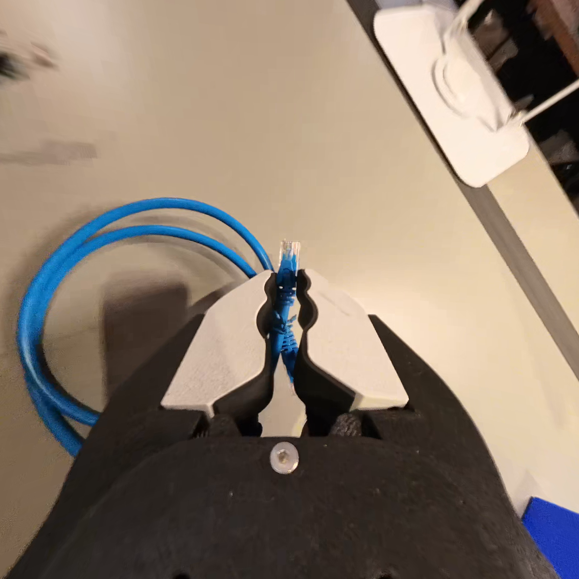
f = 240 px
Need the closer of the spot at pixel column 342, row 294 and the spot at pixel column 378, row 256 to the camera. Answer: spot at pixel column 342, row 294
Measure how far the spot at pixel column 522, row 312 and the spot at pixel column 164, row 273 are from each other. (Unit: centimetres) Just the number. Answer: 36.5
In this image, which is closer: the spot at pixel column 219, row 26 or the spot at pixel column 112, row 181? Answer: spot at pixel column 112, row 181
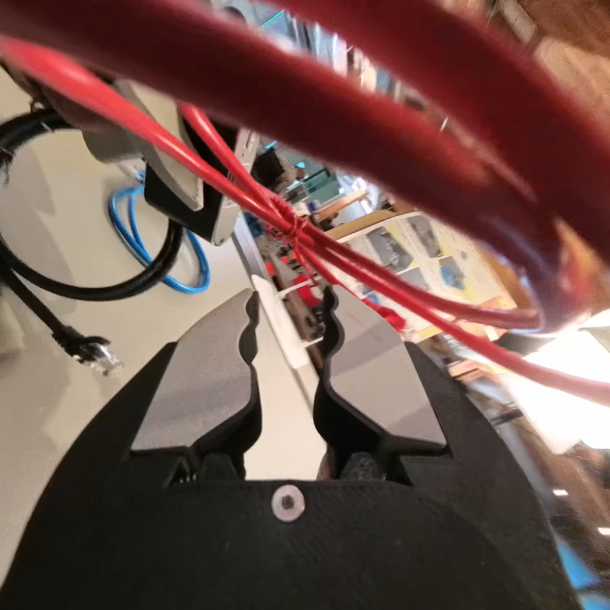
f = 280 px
Need the closer of the spot at pixel column 130, row 460 and the spot at pixel column 404, row 254 to the camera. Answer: spot at pixel column 130, row 460
Measure how far the spot at pixel column 295, row 189 and the spot at pixel column 395, row 448 are from each other. (Unit: centimetres) Just the number. Answer: 433.0
In this image, which is closer: the spot at pixel column 54, row 218 or the spot at pixel column 330, row 50? Answer: spot at pixel column 54, row 218
